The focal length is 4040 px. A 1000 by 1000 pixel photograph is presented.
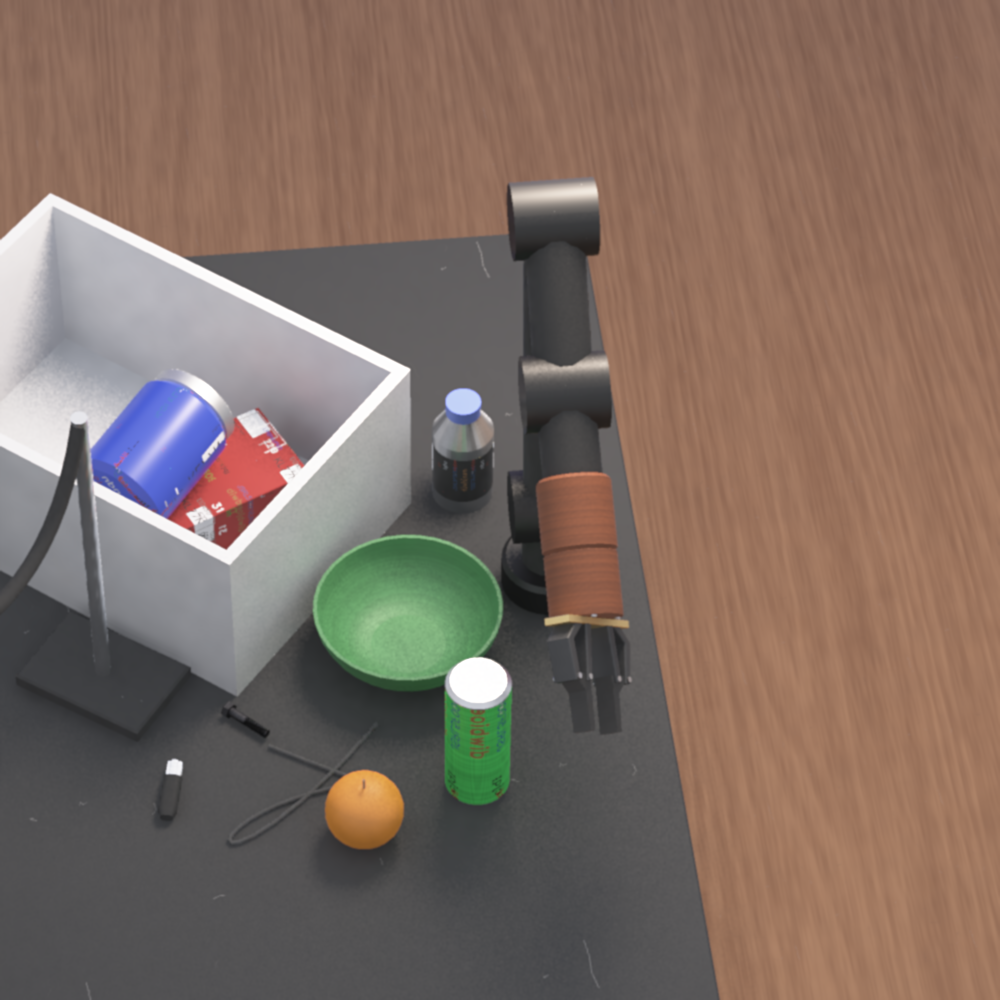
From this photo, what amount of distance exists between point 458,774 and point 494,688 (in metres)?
0.10

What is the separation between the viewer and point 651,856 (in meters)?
3.28

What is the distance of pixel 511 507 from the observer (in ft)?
11.12

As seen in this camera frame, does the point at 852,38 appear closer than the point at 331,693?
No

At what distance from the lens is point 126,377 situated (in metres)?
3.62

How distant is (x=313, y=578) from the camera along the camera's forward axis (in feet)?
11.21

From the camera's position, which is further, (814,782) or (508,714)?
(814,782)

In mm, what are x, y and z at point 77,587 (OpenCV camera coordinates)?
(-357, 74, 3417)

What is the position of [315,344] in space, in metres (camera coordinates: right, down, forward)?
(-0.157, -0.132, 3.437)

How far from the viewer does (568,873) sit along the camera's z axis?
326.7 cm

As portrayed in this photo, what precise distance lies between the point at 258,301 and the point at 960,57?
1.71 metres

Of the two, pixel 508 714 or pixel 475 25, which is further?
pixel 475 25

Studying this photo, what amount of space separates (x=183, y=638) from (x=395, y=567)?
198 mm

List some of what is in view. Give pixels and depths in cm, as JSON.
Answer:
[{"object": "can", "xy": [477, 731], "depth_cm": 323.3}, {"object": "jar", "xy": [163, 441], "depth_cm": 337.0}]

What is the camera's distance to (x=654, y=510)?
14.570 feet

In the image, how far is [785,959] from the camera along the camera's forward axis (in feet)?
13.28

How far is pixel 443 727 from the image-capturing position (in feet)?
11.04

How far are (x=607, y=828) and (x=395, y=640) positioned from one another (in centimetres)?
26.2
